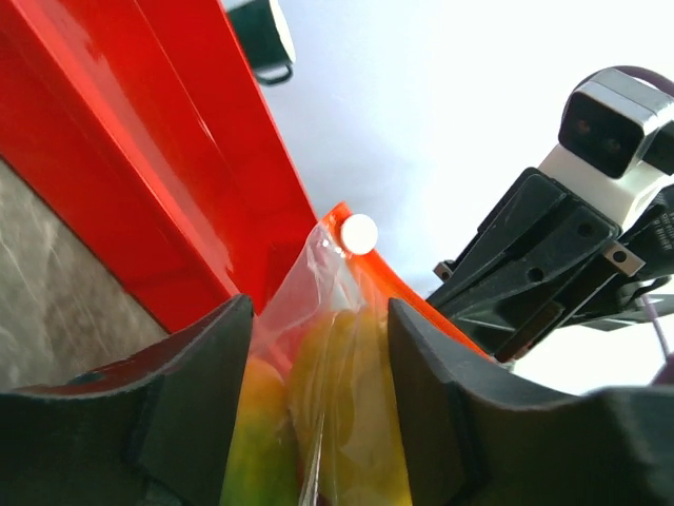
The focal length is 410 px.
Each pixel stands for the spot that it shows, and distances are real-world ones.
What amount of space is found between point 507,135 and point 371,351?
73.7cm

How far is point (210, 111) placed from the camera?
0.46 metres

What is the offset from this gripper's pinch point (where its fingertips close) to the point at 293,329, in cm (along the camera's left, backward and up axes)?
(1.0, -0.4, -1.0)

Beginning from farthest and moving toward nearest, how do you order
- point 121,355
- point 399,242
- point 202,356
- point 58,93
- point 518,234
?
point 399,242 > point 121,355 > point 518,234 > point 58,93 > point 202,356

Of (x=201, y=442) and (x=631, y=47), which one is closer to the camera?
(x=201, y=442)

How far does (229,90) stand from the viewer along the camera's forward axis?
451 mm

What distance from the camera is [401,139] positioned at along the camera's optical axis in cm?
76.2

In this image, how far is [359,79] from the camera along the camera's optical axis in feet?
2.28

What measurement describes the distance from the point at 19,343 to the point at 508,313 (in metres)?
0.26

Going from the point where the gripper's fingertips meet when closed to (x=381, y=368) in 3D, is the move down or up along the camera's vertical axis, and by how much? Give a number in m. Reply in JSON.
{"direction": "down", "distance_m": 0.020}

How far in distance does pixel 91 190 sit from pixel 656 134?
289 millimetres

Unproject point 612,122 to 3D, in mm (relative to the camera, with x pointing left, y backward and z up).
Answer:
(-133, -196, 64)

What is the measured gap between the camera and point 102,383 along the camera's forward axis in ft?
0.23

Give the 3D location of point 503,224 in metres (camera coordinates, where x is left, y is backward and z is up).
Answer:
(-0.092, -0.226, 0.017)

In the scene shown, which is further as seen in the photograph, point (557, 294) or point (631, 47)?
point (631, 47)

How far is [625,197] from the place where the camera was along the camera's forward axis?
21.5cm

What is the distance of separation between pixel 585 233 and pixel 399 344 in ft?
0.48

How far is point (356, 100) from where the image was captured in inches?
28.18

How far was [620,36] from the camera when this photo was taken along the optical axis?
2.158 feet

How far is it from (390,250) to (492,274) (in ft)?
2.31

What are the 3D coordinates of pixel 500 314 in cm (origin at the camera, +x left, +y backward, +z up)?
(-9.6, -23.8, -3.4)

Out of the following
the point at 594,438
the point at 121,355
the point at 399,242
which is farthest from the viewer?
the point at 399,242

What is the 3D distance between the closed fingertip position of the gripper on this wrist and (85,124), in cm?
14.1

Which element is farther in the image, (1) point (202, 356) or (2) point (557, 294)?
(2) point (557, 294)

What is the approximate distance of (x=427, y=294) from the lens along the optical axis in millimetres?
1001

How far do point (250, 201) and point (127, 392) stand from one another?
19.46 inches

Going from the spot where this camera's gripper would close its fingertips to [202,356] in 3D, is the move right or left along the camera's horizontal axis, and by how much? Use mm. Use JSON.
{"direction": "left", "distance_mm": 25}
